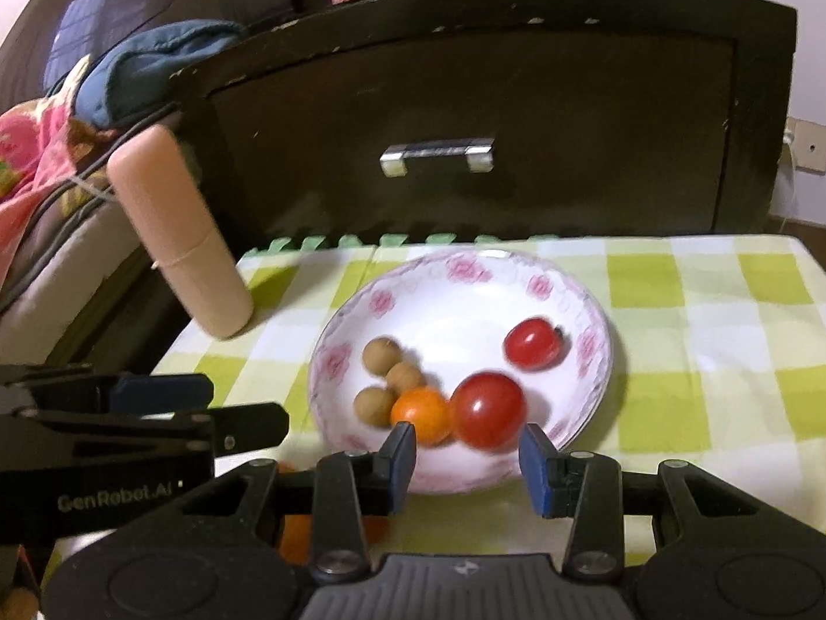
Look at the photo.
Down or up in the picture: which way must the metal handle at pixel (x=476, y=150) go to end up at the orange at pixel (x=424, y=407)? Down.
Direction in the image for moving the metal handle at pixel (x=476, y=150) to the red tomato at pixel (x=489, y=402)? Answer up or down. Down.
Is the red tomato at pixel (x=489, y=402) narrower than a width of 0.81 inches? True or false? False.
